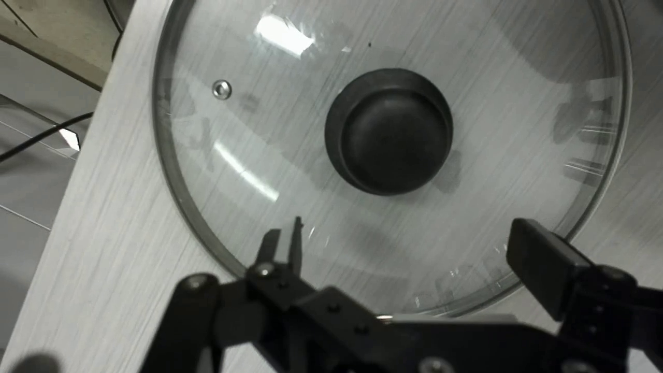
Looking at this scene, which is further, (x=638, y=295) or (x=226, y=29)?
(x=226, y=29)

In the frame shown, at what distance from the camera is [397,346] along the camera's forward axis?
0.259 feet

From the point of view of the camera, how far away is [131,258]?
0.782 ft

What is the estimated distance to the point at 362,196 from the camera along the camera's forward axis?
0.725 ft

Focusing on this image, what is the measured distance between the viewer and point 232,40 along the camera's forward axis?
20.0 centimetres

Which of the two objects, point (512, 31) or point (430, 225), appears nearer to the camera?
point (512, 31)

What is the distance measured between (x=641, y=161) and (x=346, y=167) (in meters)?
0.169

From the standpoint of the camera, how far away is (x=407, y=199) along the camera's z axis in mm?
220

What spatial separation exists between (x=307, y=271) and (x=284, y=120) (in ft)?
0.308

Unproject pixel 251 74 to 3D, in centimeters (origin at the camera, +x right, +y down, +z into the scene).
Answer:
(-4.3, -6.1, 20.5)

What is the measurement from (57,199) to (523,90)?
62.1 centimetres

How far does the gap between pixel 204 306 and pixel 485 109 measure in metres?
0.173

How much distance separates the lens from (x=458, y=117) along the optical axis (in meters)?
0.206

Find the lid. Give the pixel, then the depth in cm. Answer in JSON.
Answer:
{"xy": [497, 155], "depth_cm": 21.1}

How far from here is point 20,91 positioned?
2.553 feet

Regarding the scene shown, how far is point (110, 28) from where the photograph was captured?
1.044 m

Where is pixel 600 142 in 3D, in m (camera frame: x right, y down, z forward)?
(0.145, -0.024, 0.206)

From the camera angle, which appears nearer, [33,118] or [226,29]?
[226,29]
